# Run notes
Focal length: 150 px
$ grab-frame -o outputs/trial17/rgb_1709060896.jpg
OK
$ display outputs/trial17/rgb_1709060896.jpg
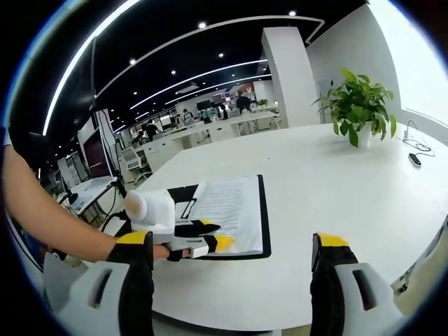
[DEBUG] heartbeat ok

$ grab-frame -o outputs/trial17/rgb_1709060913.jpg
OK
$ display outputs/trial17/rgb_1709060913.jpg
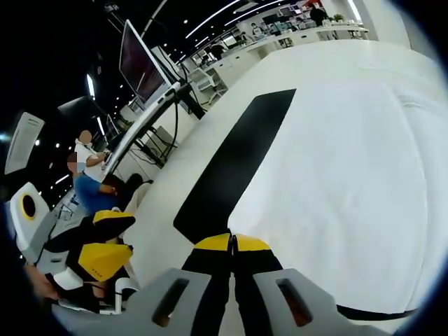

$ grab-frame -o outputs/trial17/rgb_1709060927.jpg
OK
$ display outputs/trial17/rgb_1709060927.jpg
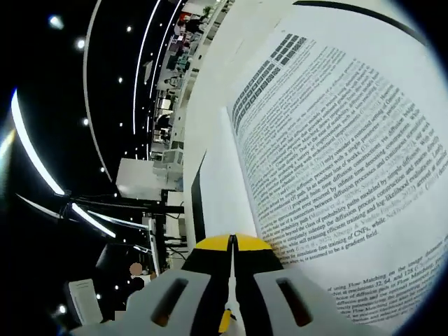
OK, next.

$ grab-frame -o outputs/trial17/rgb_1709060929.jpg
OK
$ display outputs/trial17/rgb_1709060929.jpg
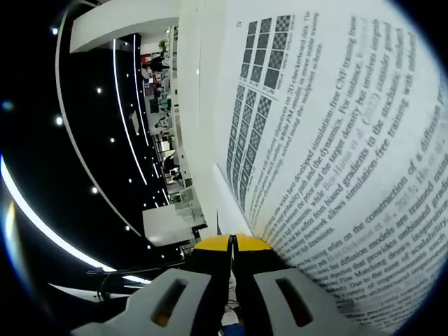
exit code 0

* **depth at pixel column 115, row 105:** 11 ft
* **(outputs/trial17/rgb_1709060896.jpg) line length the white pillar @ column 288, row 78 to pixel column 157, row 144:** 9 ft
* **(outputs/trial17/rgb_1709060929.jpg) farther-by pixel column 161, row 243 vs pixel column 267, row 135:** 13 ft
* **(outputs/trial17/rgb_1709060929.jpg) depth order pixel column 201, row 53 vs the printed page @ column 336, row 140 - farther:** pixel column 201, row 53
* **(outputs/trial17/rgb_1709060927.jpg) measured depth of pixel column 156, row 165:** 11 ft
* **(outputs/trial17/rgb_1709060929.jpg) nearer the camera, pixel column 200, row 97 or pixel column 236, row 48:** pixel column 236, row 48
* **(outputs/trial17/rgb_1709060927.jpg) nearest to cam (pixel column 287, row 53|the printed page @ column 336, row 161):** the printed page @ column 336, row 161
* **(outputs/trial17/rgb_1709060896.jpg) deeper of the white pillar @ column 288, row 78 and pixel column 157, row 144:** pixel column 157, row 144
